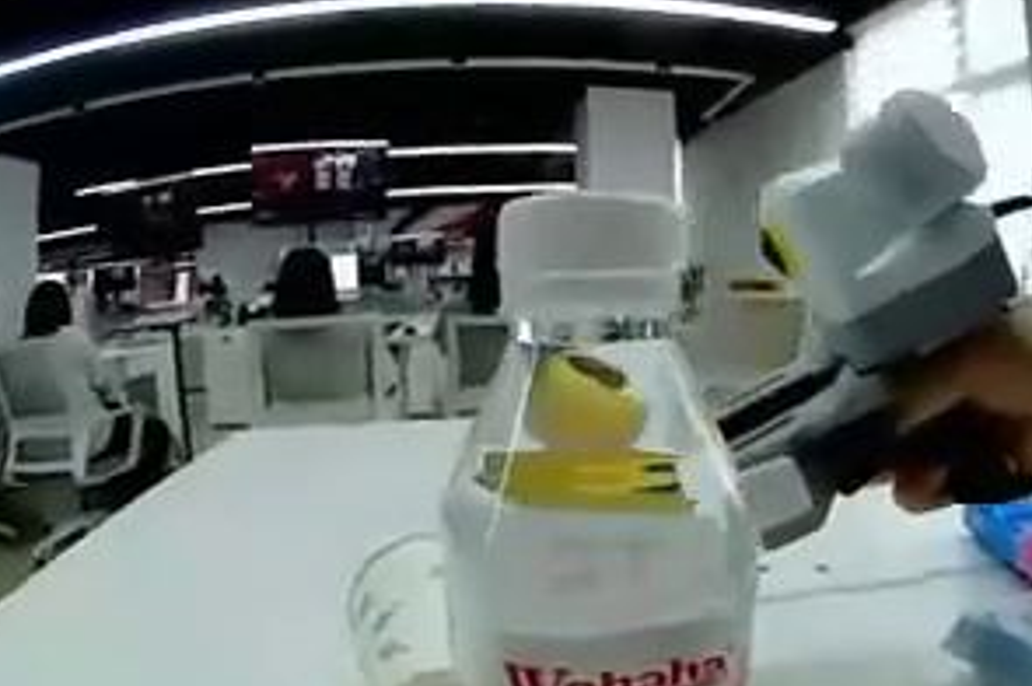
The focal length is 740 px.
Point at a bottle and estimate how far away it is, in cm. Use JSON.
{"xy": [592, 516], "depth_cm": 11.1}
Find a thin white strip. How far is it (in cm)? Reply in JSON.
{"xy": [320, 8], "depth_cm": 348.5}
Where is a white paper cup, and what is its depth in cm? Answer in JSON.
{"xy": [400, 600], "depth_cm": 25.6}
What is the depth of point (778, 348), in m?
3.262
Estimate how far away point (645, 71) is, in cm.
527.4
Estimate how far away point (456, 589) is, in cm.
11.9
